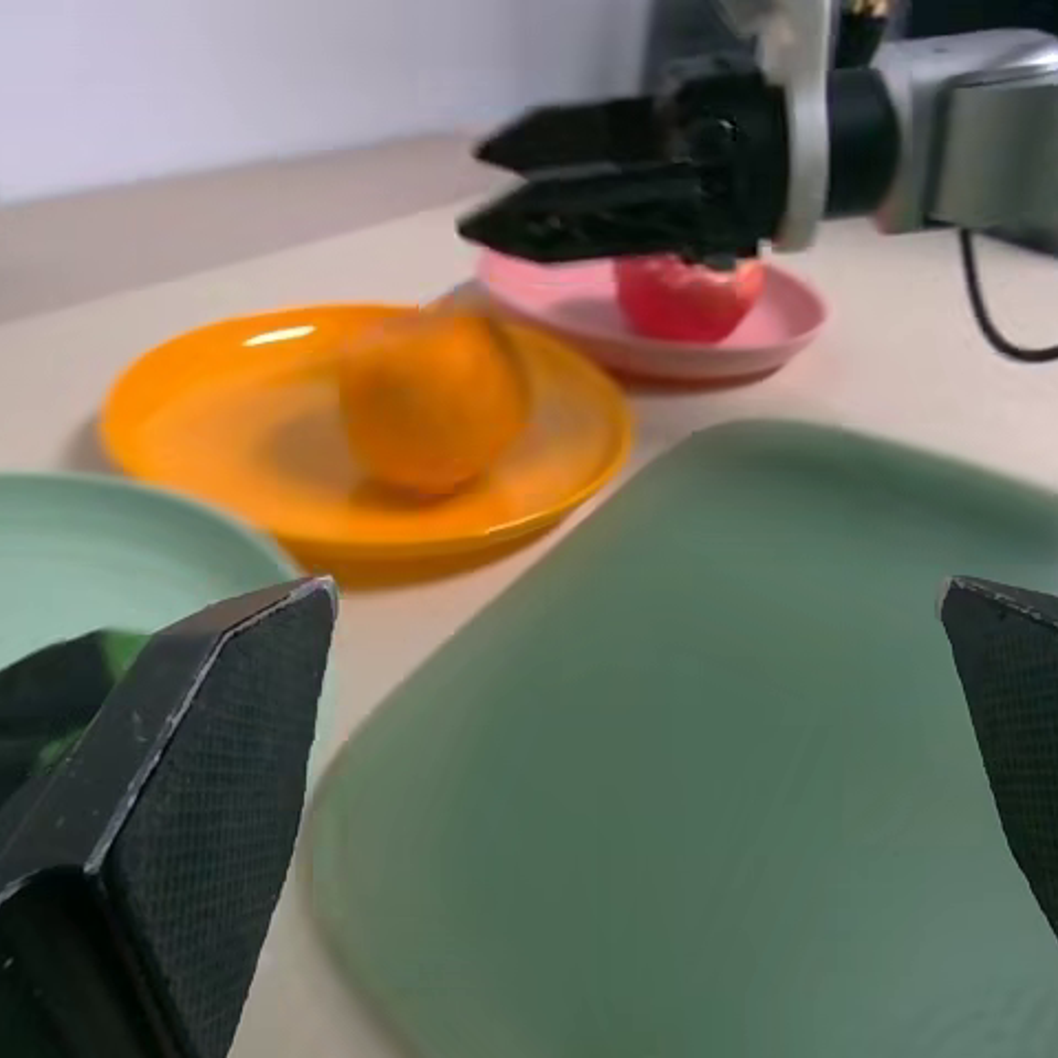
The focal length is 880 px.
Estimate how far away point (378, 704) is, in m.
0.230
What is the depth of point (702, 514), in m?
0.324
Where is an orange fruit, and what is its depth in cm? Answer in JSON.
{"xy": [435, 406], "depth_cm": 28.3}
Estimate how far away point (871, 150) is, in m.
0.287
